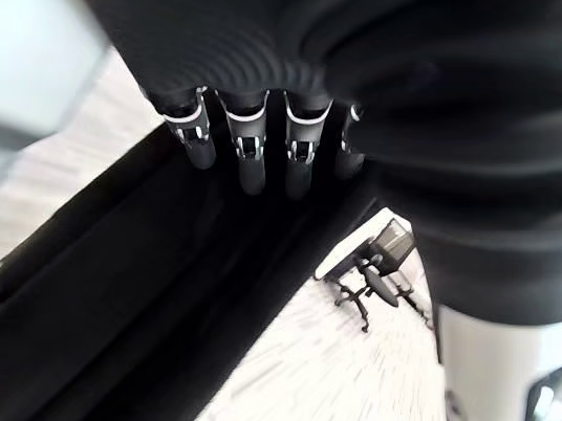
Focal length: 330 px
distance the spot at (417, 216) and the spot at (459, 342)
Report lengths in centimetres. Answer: 3.4 cm
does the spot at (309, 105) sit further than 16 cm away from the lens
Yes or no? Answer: no
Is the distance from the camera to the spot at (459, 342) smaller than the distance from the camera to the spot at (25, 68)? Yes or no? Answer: yes
